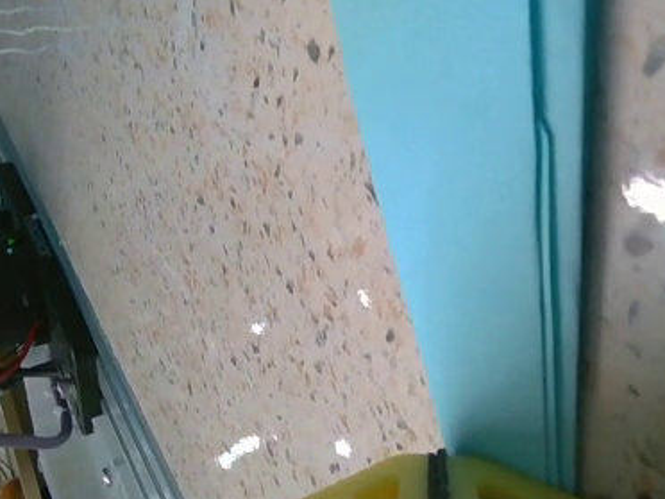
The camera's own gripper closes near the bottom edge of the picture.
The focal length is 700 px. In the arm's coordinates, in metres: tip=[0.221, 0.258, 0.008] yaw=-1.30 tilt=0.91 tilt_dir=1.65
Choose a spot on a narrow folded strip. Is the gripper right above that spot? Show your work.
Narrow folded strip: pixel (447, 67)
Going straight down, the gripper lands at: (472, 478)
Offset right in the picture ~ 0.000 m
Offset up in the picture ~ 0.055 m
Picture right, in the arm's axes = (cos(yaw), sin(yaw)) = (cos(-1.30), sin(-1.30)) = (0.267, -0.964)
Picture up, in the arm's axes = (-sin(yaw), cos(yaw)) = (0.964, 0.267)
Move = offset right * picture right + offset up * picture up = 0.000 * (0.267, -0.964) + 0.055 * (0.964, 0.267) = (0.053, 0.015) m
New position = tip + move = (0.221, 0.258) + (0.053, 0.015) = (0.274, 0.273) m
Distance to move = sqrt(0.053**2 + 0.015**2) = 0.055 m
Lined up (within 0.02 m)? 0.055 >= 0.02, so no
